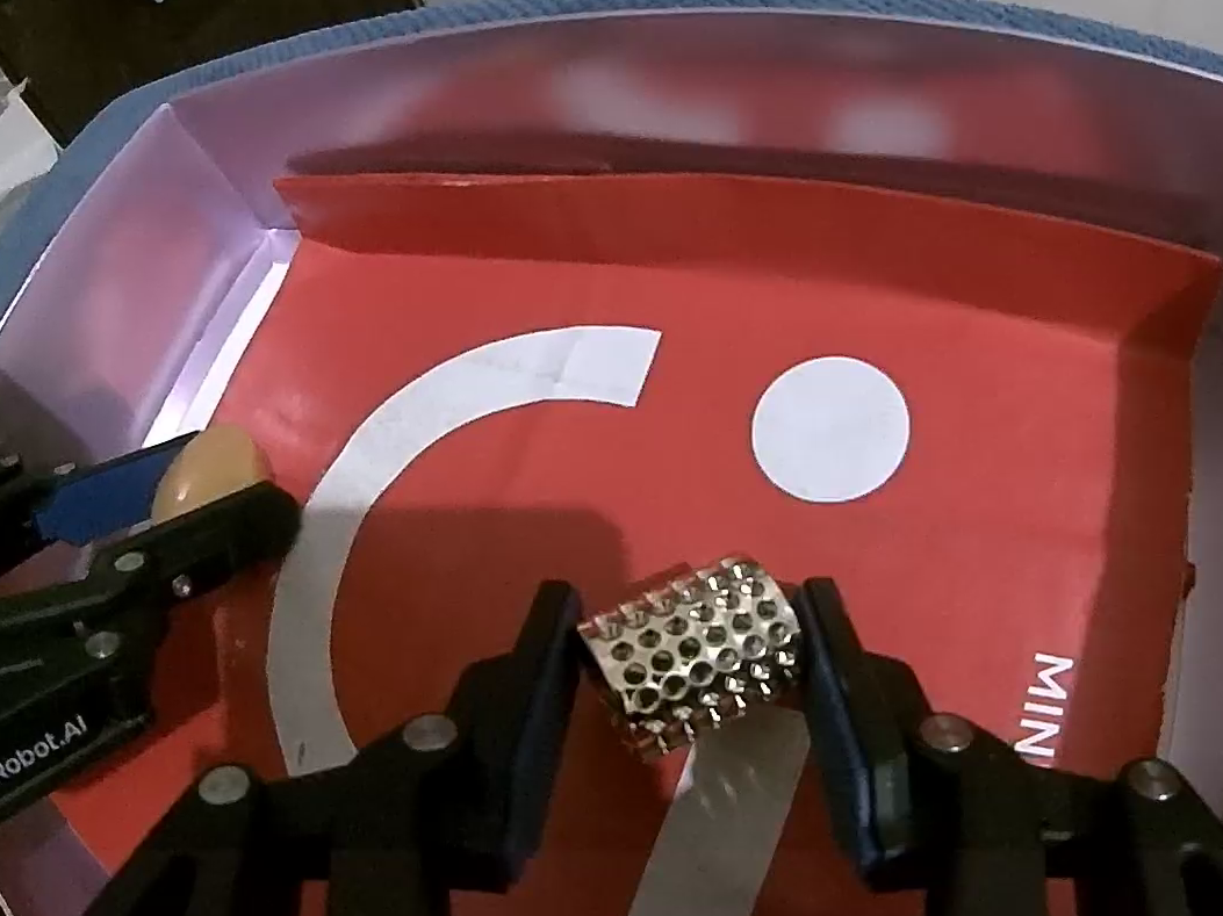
Q: I'd like to know the width of the studded gold cylinder. (in cm) Just the number.
A: 3
Q: Distance of the studded gold cylinder from the lens, in cm? Just the number.
A: 11
